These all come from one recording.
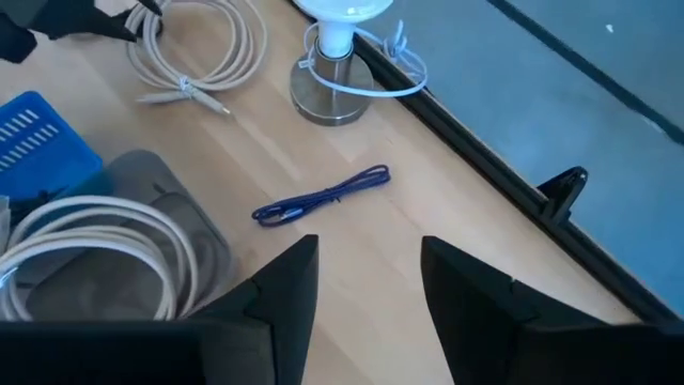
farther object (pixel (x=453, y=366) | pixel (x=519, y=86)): pixel (x=519, y=86)
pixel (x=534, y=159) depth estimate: 1370 millimetres
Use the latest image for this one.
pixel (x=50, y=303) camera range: 328 millimetres
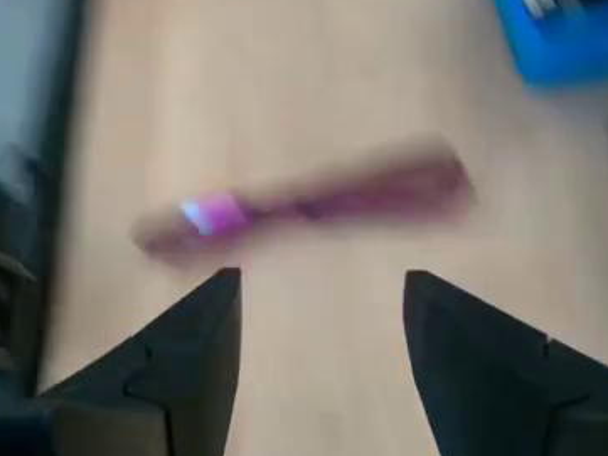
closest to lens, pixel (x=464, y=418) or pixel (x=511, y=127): pixel (x=464, y=418)
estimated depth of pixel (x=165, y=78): 309 millimetres
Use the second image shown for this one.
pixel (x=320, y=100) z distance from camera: 286 millimetres
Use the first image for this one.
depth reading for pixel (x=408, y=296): 352 millimetres
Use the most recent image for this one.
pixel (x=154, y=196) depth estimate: 284 millimetres
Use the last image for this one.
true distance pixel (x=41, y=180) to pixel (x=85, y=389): 263 millimetres
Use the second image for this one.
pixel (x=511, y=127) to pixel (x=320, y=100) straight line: 95 millimetres
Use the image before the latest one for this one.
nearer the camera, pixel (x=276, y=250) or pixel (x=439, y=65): pixel (x=276, y=250)
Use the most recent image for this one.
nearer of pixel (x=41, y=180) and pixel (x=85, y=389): pixel (x=85, y=389)
